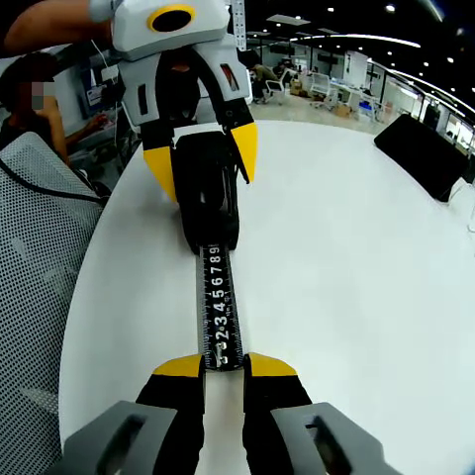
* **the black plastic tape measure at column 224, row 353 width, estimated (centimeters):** 2
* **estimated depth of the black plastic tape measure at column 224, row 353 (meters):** 0.11
